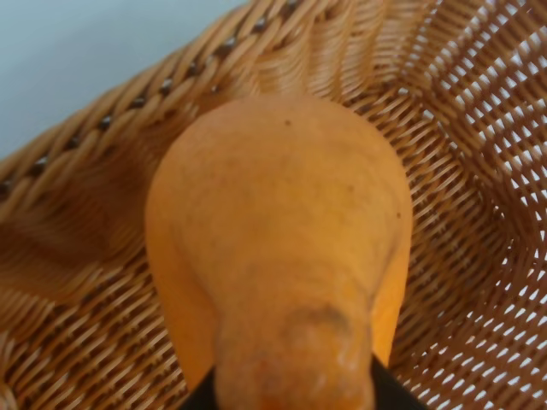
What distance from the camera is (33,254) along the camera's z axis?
0.599ft

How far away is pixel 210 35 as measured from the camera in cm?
16.3

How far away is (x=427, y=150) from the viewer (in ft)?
0.853

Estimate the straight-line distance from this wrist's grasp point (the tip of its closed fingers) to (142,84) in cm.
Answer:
8.7

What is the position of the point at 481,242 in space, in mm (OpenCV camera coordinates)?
(102, 17, 261)

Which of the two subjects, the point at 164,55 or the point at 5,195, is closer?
the point at 5,195

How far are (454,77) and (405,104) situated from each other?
0.025 metres

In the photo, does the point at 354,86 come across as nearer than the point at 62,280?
No

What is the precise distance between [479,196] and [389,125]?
5.9 centimetres

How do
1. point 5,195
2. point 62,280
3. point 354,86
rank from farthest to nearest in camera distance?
1. point 354,86
2. point 62,280
3. point 5,195

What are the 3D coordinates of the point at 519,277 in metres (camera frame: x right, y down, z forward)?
(0.117, 0.033, 0.254)

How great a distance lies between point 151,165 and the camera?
0.588ft

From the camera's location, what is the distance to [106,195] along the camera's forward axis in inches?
7.01

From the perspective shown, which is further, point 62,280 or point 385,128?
point 385,128

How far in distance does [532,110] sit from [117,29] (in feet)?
0.612

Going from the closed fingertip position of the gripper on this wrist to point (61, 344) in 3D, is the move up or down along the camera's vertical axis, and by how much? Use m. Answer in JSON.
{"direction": "down", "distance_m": 0.027}

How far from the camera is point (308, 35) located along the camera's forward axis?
0.610ft

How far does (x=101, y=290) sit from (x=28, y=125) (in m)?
0.077

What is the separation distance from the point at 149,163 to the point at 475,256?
171 mm

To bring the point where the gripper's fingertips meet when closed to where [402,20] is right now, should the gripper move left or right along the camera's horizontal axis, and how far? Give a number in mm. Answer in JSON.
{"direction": "right", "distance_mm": 51}

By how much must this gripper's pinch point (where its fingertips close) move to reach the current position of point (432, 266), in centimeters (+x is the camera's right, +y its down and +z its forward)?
(7.2, -0.1, 13.1)

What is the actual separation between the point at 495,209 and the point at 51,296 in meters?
0.211

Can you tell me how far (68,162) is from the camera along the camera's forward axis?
0.504 ft

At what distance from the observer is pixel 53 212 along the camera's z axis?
16.8cm

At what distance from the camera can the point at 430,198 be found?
0.258m

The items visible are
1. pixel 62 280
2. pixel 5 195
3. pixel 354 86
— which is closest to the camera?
pixel 5 195

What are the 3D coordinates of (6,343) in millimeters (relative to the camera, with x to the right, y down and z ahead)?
(-109, 54, 210)
